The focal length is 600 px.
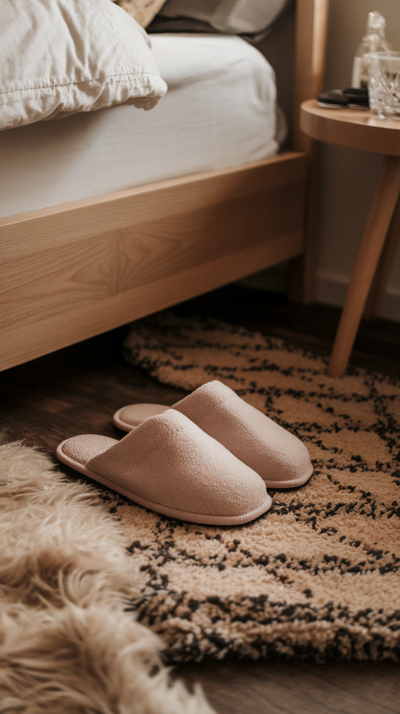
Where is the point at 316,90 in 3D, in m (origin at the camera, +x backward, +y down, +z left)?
(-1.32, -0.58, -0.25)

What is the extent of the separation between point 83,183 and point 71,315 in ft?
0.69

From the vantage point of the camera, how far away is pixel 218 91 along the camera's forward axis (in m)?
1.14

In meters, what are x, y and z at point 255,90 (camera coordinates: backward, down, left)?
(-1.23, -0.54, -0.11)

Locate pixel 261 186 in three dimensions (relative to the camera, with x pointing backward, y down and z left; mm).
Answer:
(-1236, -348, -125)

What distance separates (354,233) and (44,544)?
1063 millimetres

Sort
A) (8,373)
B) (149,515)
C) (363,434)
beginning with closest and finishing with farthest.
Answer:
(149,515) < (363,434) < (8,373)

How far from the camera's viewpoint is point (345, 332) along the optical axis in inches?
41.7

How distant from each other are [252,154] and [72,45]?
20.9 inches

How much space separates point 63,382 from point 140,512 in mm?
412

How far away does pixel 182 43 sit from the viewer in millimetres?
1103

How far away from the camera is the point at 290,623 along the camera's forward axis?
1.83ft

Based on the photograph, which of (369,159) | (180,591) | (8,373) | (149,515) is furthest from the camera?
(369,159)

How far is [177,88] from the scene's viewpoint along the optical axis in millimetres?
1063

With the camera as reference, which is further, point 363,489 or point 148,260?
point 148,260

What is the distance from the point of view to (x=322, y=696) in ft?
1.72

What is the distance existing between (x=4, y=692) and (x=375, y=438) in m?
0.60

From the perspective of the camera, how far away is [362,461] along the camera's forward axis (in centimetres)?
84

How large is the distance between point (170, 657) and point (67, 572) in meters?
0.13

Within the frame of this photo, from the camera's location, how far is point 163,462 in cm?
71

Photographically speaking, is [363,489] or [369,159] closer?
[363,489]

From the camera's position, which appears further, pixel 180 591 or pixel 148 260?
pixel 148 260

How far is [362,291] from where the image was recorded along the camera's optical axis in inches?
40.5
